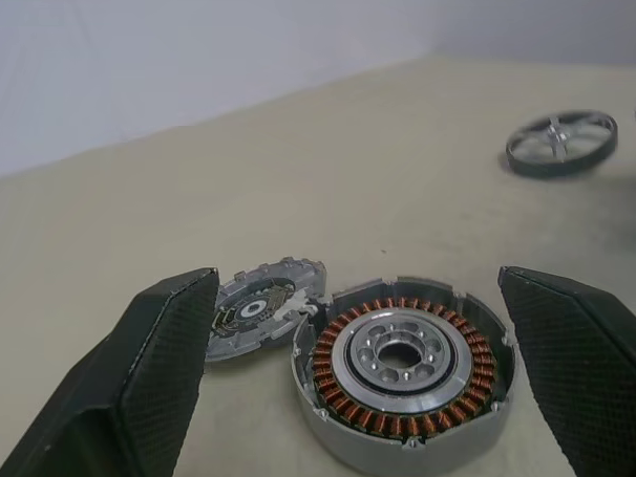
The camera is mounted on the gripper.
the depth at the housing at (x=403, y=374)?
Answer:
Its depth is about 159 millimeters.
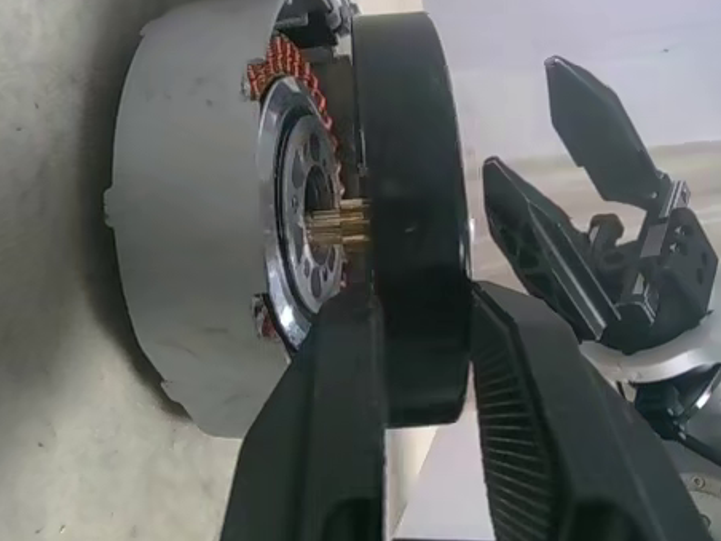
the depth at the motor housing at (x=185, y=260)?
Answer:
Its depth is about 98 millimeters.
